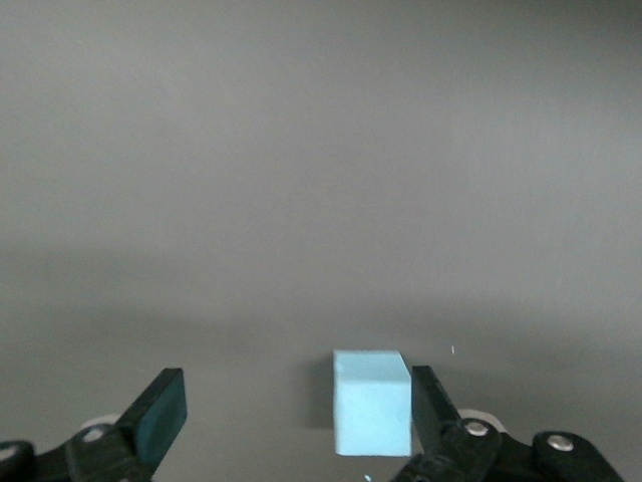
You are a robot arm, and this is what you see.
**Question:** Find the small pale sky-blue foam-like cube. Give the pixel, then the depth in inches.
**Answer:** column 373, row 403, 11.7 inches

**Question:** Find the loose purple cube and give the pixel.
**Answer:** I don't see the loose purple cube anywhere in the frame.

